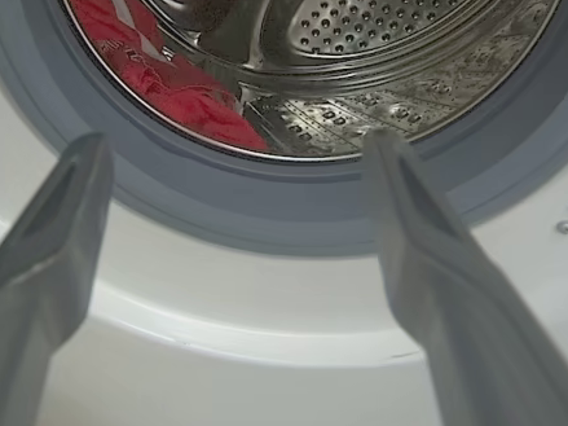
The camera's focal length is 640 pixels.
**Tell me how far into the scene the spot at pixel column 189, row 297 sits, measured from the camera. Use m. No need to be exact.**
Approximately 0.44 m.

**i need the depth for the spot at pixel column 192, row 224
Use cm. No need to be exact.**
That's 40 cm.

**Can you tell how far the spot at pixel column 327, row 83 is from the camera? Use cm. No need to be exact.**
74 cm.

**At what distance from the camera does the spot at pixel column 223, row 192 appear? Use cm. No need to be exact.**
I'd estimate 41 cm.

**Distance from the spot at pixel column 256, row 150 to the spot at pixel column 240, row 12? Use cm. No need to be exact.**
Approximately 31 cm.

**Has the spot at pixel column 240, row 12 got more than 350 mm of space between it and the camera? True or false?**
True.

